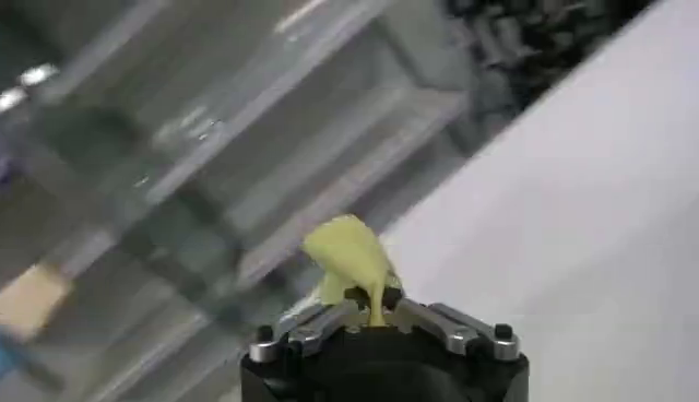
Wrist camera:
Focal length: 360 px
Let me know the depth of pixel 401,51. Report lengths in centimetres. Around 130.9 cm
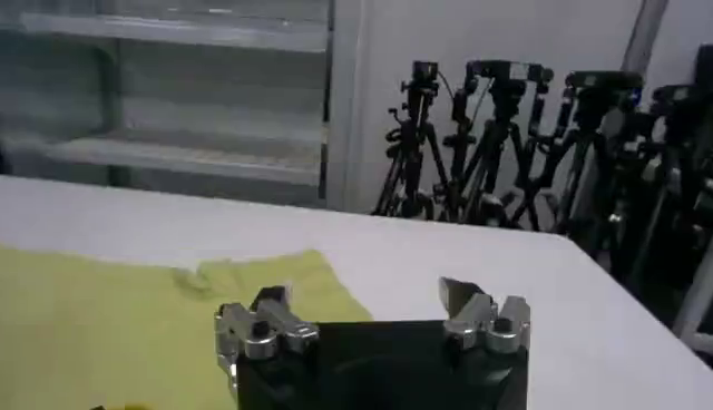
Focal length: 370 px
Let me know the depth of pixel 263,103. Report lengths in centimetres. Around 139.2 cm
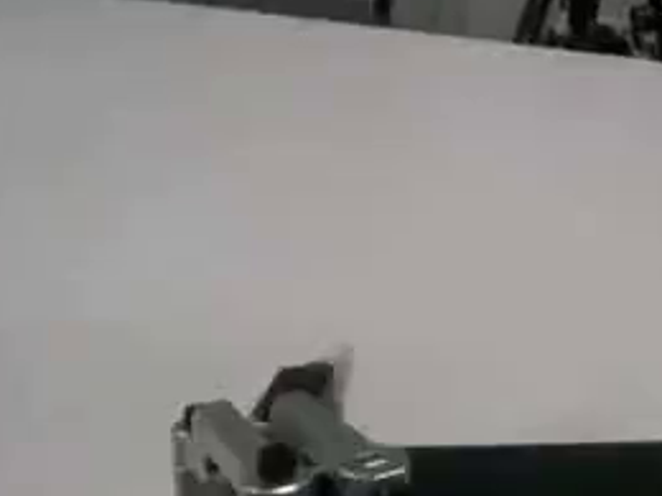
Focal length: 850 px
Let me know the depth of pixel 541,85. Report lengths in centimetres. Around 57.3 cm
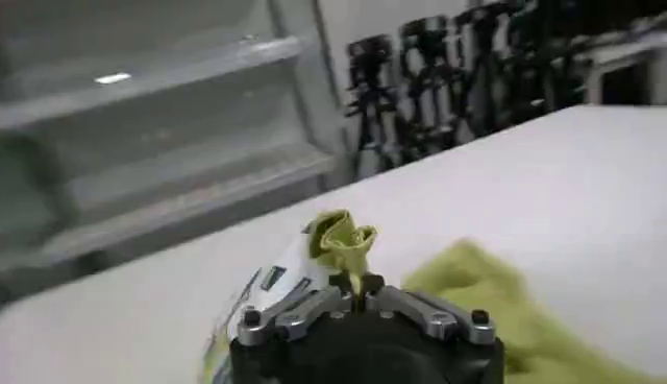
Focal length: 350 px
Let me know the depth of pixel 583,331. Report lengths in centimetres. Around 26.5 cm
